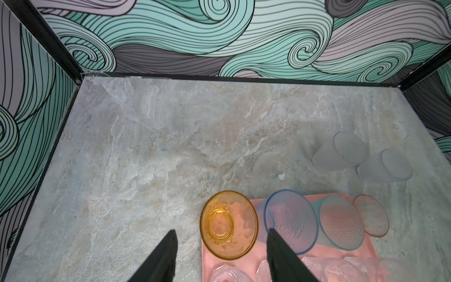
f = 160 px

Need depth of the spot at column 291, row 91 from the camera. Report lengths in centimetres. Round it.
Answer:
55 centimetres
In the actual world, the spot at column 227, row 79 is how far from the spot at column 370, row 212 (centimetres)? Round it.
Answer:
51 centimetres
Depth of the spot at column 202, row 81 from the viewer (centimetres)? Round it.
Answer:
52 centimetres
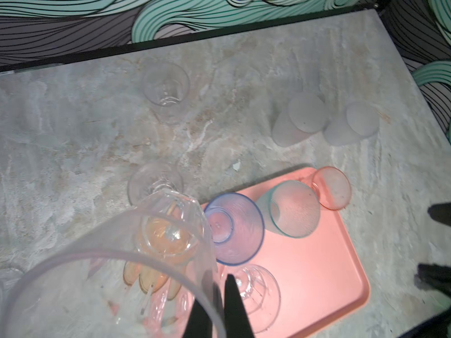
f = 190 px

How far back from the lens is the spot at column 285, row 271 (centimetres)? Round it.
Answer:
37 centimetres
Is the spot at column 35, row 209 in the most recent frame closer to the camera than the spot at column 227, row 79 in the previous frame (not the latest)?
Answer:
yep
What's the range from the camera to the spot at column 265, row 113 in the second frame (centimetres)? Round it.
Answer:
45 centimetres
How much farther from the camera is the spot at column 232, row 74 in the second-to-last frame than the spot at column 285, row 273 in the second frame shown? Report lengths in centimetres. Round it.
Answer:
19 centimetres
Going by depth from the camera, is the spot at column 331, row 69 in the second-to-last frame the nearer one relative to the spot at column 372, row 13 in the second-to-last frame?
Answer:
nope
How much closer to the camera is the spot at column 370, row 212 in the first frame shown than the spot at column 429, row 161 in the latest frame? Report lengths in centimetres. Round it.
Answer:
15 centimetres
